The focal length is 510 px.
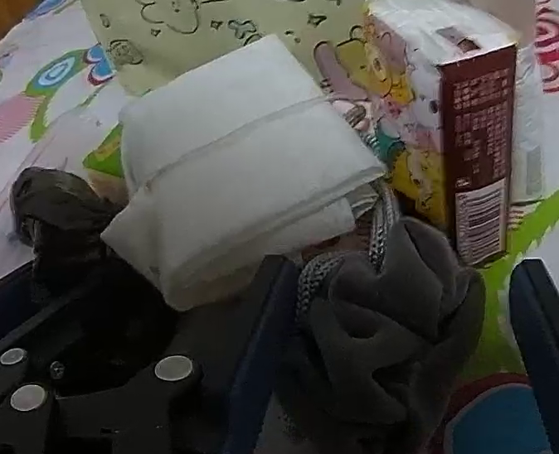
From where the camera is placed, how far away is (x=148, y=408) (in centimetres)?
7.6

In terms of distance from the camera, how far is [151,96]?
0.574 ft

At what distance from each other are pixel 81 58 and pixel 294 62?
9.57 inches

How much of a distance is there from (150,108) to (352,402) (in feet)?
0.383

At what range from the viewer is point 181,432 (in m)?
0.076

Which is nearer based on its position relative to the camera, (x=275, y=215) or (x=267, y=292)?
(x=267, y=292)

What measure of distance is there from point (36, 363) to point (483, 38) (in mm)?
135

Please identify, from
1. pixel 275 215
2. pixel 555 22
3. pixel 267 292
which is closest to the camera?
pixel 267 292

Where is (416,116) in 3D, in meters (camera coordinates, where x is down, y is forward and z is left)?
(-0.027, 0.121, -0.034)

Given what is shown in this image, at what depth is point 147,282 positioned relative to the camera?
14.9 cm

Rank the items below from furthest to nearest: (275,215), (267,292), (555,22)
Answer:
(555,22) > (275,215) > (267,292)

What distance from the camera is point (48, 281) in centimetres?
14.7

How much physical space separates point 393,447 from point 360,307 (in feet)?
0.119

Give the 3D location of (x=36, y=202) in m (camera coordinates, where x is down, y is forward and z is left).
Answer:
(-0.005, 0.154, 0.080)

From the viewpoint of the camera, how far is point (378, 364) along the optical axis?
0.106 meters

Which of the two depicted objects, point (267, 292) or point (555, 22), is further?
point (555, 22)

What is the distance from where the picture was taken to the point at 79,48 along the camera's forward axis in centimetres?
35.4

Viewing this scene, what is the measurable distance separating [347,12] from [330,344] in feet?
0.401

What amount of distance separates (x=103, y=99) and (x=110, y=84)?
16 mm

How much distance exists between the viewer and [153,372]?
8.4cm

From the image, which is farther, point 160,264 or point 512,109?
point 160,264

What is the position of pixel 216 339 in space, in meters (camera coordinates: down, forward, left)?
(0.021, 0.092, 0.012)

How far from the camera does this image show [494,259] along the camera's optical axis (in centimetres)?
14.7
